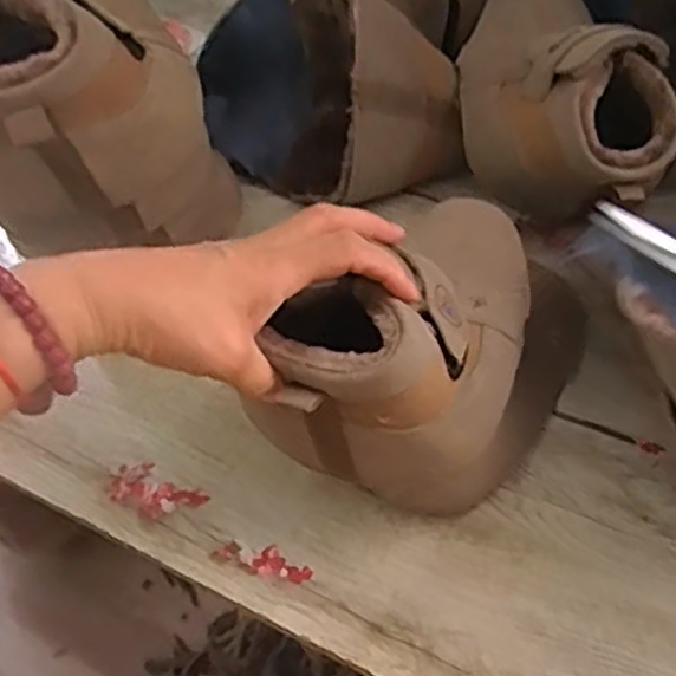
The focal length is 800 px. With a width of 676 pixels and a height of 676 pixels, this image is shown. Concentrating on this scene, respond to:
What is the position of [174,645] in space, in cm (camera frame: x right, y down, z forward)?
(-21.6, 41.0, 106.9)

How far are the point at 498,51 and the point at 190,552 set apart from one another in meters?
0.480

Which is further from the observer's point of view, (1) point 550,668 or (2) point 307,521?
(2) point 307,521

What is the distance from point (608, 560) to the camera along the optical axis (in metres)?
0.465

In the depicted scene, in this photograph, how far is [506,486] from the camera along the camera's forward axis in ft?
1.692

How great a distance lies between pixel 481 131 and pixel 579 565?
0.347m

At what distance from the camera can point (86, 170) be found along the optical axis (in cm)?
54.4

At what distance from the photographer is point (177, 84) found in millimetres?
596

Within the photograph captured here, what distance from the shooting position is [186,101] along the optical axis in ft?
1.969

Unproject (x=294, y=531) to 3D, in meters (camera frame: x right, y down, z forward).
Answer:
(-0.028, 0.128, 0.530)

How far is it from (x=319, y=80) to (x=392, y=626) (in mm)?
492

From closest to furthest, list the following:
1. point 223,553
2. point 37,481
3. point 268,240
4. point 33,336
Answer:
point 33,336 < point 268,240 < point 223,553 < point 37,481

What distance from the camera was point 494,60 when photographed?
0.707 m

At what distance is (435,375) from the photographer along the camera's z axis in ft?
1.320

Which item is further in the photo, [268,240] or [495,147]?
[495,147]

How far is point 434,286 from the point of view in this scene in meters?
0.448

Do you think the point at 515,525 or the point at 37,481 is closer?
the point at 515,525

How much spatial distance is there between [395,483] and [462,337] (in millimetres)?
96

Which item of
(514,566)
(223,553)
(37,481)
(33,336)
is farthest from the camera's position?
(37,481)

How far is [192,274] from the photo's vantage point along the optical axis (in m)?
0.374

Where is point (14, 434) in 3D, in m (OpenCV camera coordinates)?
(-0.229, 0.074, 0.628)

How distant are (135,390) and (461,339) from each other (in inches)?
11.24

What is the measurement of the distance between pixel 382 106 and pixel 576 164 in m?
0.173
